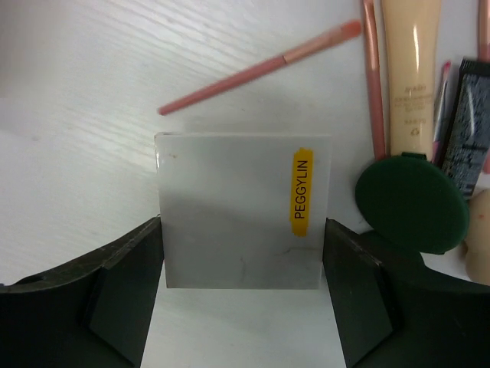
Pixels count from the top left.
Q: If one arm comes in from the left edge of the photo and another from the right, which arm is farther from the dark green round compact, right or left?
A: left
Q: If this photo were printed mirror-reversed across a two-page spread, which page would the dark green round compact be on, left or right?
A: left
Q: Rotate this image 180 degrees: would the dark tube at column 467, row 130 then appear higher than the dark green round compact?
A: no
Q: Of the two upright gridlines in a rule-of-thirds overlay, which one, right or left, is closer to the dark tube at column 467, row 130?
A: right
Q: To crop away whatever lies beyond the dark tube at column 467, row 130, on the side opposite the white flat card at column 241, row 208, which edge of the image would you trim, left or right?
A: right
